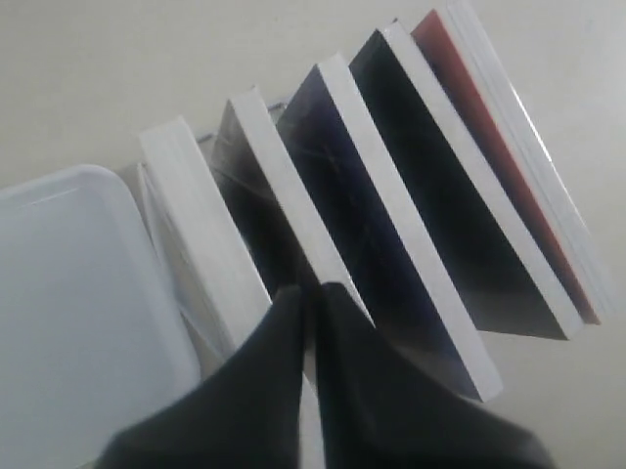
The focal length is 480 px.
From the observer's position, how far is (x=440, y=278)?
0.18m

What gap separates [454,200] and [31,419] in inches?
12.36

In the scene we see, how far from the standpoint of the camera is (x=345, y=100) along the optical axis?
0.18 m

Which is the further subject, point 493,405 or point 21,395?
point 493,405

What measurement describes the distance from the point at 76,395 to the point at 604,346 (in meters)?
0.42

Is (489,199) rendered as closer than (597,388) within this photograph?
Yes

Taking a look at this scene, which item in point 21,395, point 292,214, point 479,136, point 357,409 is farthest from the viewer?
point 21,395

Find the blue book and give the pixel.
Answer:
(367, 225)

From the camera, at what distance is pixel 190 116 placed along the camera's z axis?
1.254 feet

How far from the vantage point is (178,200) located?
16.8 cm

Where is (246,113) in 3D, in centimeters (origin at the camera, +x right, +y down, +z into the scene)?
(-2.3, -3.6, 17.6)

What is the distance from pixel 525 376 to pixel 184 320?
0.28 metres

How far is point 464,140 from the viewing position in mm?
188

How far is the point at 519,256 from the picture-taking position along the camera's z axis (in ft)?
0.60

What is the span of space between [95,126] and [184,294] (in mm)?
144

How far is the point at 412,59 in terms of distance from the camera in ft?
0.62

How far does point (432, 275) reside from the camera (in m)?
0.18

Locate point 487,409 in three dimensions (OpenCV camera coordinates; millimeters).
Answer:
(143, 160, 393)
